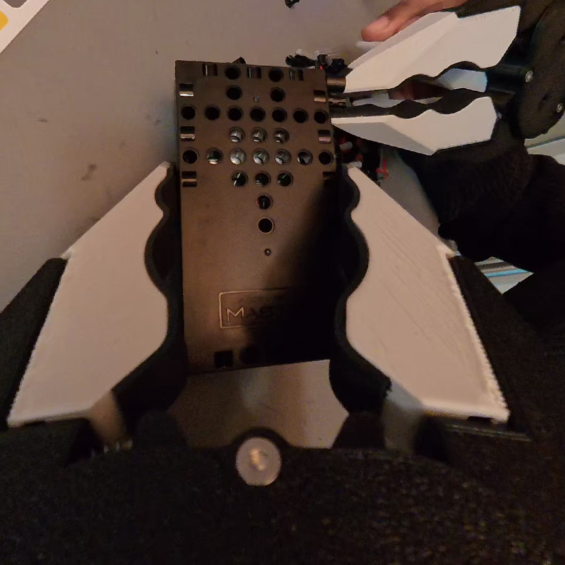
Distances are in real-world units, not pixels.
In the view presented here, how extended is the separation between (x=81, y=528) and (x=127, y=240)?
0.059 metres

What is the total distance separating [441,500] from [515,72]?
0.701ft

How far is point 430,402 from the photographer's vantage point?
69 mm

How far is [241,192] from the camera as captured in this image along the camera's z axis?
0.127 m

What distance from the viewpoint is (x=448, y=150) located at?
0.646 feet

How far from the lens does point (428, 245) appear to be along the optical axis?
3.83 inches

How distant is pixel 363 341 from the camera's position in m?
0.076

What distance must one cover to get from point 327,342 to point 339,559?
0.083m

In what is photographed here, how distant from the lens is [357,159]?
27.5 centimetres

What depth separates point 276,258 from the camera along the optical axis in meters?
0.128

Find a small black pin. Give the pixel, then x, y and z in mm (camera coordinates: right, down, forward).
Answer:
(334, 87), at (21, -81, 152)

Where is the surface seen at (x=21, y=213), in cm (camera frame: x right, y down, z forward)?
(-7.3, -2.0, 10.5)

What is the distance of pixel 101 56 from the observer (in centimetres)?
12.7

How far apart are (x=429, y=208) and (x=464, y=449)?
1.262 feet

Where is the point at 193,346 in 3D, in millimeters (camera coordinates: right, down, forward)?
(-26, 17, 120)

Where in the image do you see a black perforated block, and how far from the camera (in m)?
[249,247], 0.126 m
